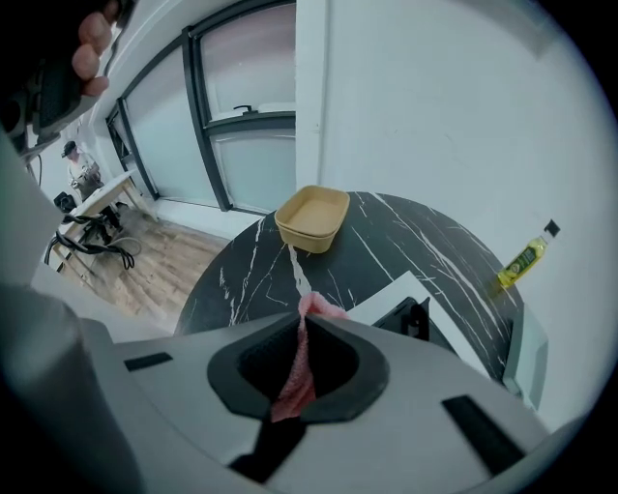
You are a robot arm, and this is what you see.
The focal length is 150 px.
**Question:** Judging from the image, how far is the surface at (303, 264) from the cloth located at (297, 377) (cm)?
**Answer:** About 17.8 cm

**Question:** Checking: how far is the surface at (239, 129) from the surface at (308, 369) (cm)?
**Answer:** About 127.4 cm

**Question:** Need depth of the surface at (239, 129) from the camera. Measure in cm.
**Answer:** About 80.3 cm

**Question:** In this picture, how far from the camera is the surface at (404, 128) (cm)?
**Answer:** About 42.6 cm

**Question:** Can you estimate how far the surface at (404, 128) is from the surface at (209, 160) (cm)?
**Answer:** About 140.0 cm

**Question:** what depth is the surface at (303, 264) at
Measure in cm.
**Answer:** About 25.4 cm

**Question:** If I drew a straight line from the surface at (424, 155) to the surface at (275, 158), how long would it be (cm)?
**Answer:** About 92.0 cm

